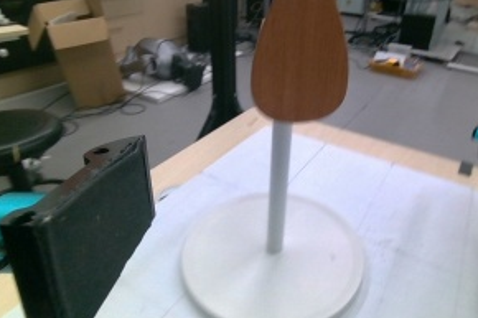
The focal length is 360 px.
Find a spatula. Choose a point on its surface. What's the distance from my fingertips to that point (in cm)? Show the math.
Where the fingertips would meet: pixel (317, 155), depth: about 11.4 cm
Spatula: pixel (300, 40), depth: about 26.3 cm
Forward = object depth - fingertip depth = 26.3 - 11.4 = 14.9 cm
Right of the fingertips: about 0.1 cm
Down from the fingertips: about -7.5 cm
Distance = sqrt(forward^2 + right^2 + down^2) = sqrt(14.9^2 + 0.1^2 + (-7.5)^2) = 16.7 cm
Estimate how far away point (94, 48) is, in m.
2.01
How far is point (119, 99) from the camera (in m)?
2.28
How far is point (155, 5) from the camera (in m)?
2.99
